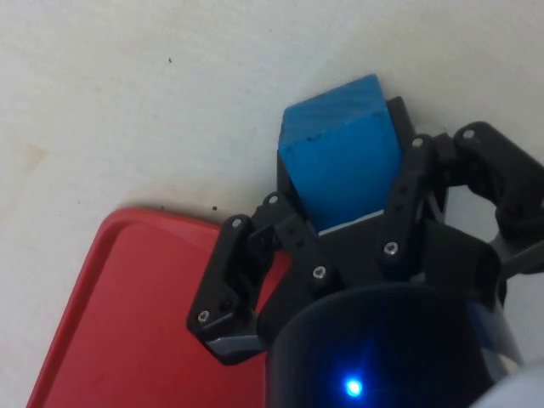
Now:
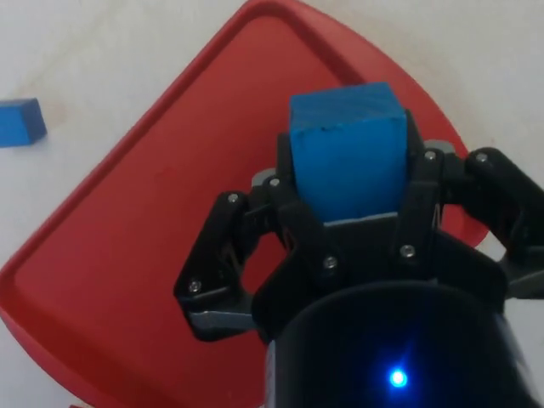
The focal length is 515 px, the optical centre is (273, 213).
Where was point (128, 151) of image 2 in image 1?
[57, 367]
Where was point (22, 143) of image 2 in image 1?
out of view
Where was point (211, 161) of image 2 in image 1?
[140, 358]
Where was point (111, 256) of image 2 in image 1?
out of view
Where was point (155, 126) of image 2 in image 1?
[71, 341]
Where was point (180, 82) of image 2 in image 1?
[72, 305]
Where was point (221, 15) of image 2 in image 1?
[89, 232]
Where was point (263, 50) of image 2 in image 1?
[145, 252]
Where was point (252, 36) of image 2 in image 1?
[128, 243]
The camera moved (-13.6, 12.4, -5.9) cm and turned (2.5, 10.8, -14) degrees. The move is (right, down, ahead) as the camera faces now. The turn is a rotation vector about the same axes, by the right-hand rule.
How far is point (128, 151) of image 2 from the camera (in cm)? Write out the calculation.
In image 1: (57, 367)
Lens distortion: small
Without the rotation = (57, 367) rotated by (-2.5, -10.8, 14) degrees = (-111, 334)
Parallax in x = -111 − 128 = -239 px
Pixels from centre = -111 − 273 = -384 px
Depth = (focal length × move right − pixels from centre × move ahead) ÷ parallax = (515 × (-13.6) − (-384) × (-5.9)) ÷ (-239) = (-7004 − 2265.6) ÷ (-239) = -9269.6 ÷ (-239) = 38.8 cm
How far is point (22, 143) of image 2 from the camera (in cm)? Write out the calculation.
In image 1: out of view, so can't triangulate
Depth by eye ≈ 36.2 cm
